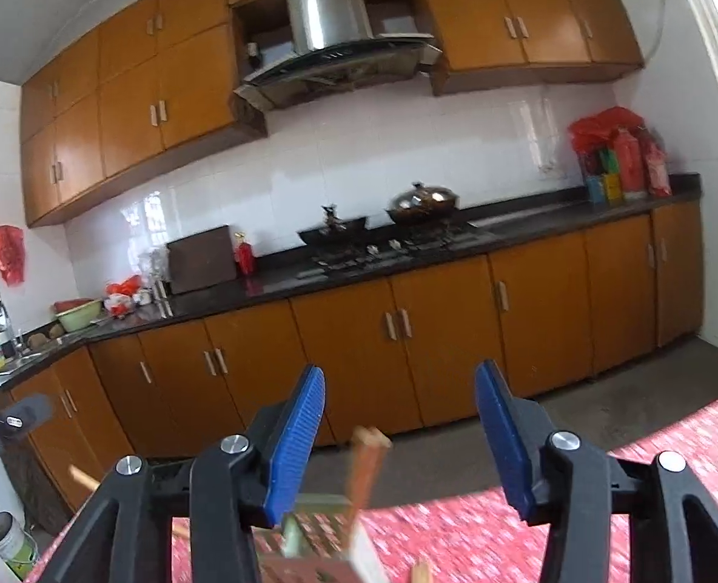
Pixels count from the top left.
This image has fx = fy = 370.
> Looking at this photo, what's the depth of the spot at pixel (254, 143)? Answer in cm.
184.0
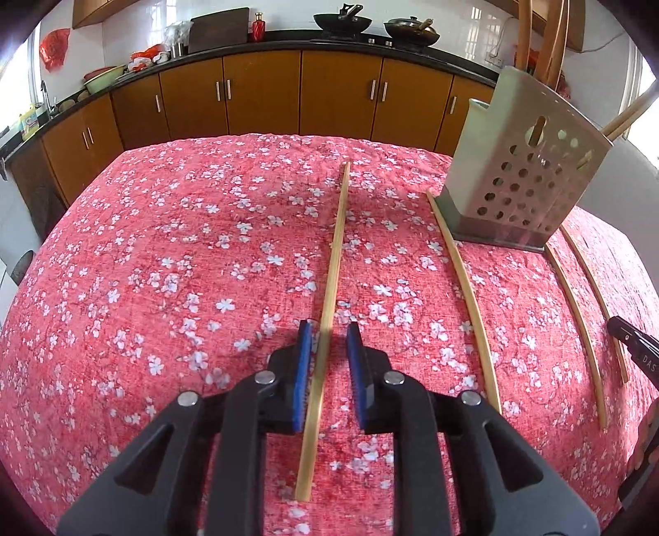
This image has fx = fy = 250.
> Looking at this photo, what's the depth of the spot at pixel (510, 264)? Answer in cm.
17.8
